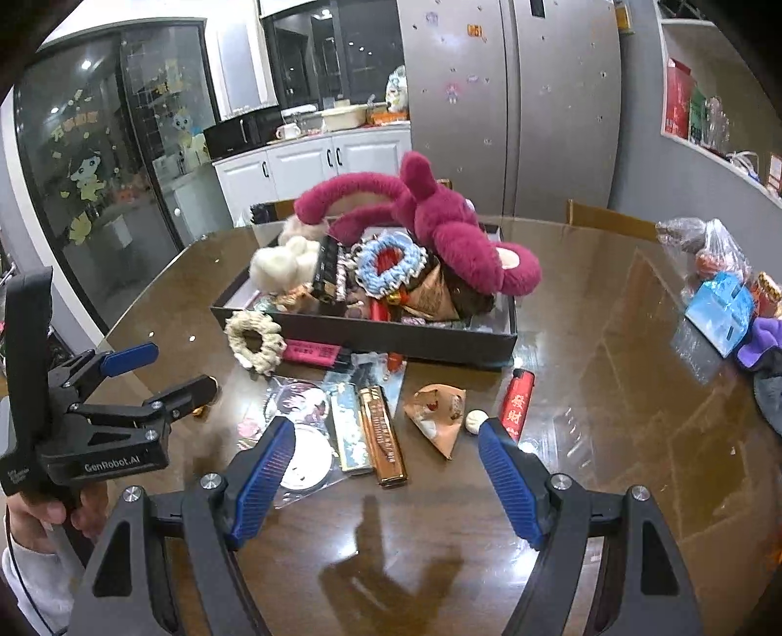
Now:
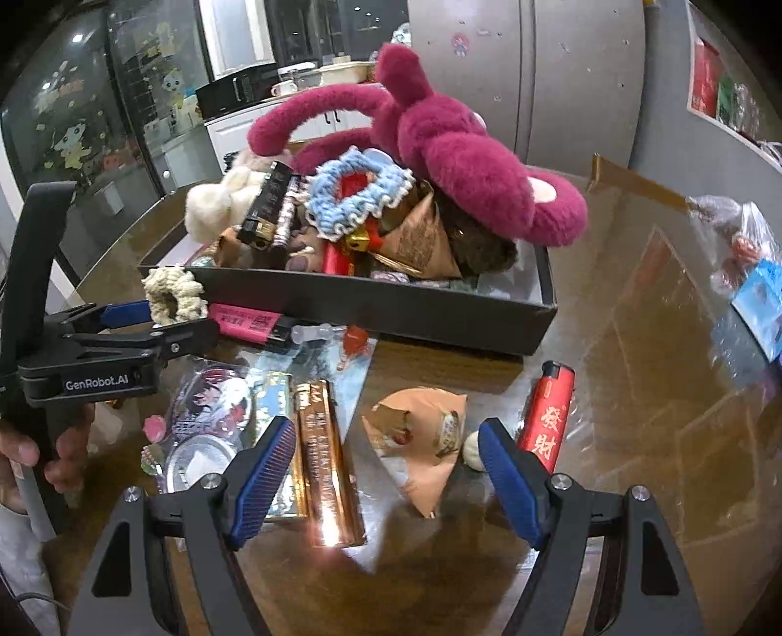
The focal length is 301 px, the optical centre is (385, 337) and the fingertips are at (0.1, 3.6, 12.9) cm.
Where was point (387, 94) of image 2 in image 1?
[405, 188]
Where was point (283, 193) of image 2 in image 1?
[336, 261]
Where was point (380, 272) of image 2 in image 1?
[407, 318]
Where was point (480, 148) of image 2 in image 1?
[469, 238]
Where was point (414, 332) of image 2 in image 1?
[430, 355]
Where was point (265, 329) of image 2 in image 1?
[330, 356]
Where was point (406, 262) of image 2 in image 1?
[424, 311]
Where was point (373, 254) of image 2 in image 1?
[403, 306]
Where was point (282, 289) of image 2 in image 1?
[342, 330]
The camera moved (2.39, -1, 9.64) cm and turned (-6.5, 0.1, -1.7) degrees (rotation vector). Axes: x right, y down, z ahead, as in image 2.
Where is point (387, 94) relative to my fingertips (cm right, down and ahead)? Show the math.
In image 1: (405, 188)
Lens distortion: too large to triangulate
Depth ~ 16.9 cm
Right of the camera ~ 0.2 cm
Down from the camera ~ -18.0 cm
Offset = (right, down, depth) - fingertips = (0.2, -18.0, 16.9) - (0.1, 3.6, 12.9) = (0.1, -21.6, 4.0) cm
Between the fingers? no
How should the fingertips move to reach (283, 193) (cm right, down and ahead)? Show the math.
In image 1: (336, 261)
Lens distortion: too large to triangulate
Depth ~ 18.2 cm
Right of the camera ~ -7.0 cm
Down from the camera ~ -9.9 cm
Offset = (right, down, depth) - fingertips = (-7.0, -9.9, 18.2) - (0.1, 3.6, 12.9) = (-7.1, -13.5, 5.3) cm
Between the fingers? no
